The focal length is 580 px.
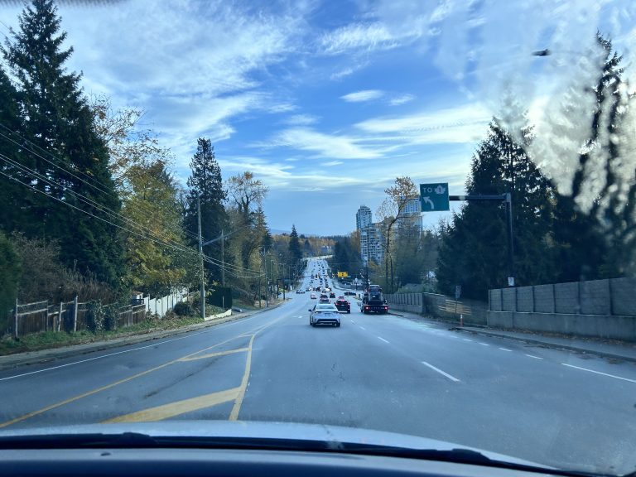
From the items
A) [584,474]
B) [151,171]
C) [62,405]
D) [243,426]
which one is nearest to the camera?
[584,474]

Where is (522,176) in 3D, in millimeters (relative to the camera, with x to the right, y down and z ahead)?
(16363, -4925, 45906)

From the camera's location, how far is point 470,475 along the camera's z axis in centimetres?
313

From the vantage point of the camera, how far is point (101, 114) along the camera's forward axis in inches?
1537

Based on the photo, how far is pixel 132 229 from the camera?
40656mm

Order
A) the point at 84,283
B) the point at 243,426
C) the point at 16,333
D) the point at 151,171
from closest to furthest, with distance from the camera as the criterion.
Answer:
the point at 243,426 → the point at 16,333 → the point at 84,283 → the point at 151,171

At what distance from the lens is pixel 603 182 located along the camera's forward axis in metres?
29.1

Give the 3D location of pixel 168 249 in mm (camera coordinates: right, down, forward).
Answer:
(-12567, 940, 48344)

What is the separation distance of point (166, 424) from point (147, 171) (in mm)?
40842

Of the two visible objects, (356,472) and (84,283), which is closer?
(356,472)

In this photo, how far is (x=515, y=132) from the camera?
1645 inches

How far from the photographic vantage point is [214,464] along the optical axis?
10.2 ft

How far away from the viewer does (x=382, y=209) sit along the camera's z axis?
75.9 m

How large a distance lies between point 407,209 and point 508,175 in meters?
31.3

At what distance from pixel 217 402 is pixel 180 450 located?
232 inches

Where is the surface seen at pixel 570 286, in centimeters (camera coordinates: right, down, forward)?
(1001, 188, 2275)

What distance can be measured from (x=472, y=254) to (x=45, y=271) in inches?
1309

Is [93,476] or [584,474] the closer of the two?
[93,476]

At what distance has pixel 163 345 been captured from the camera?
77.5 ft

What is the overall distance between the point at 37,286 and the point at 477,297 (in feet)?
121

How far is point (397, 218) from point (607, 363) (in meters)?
57.7

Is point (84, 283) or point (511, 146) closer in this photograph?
point (84, 283)

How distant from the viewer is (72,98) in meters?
33.9
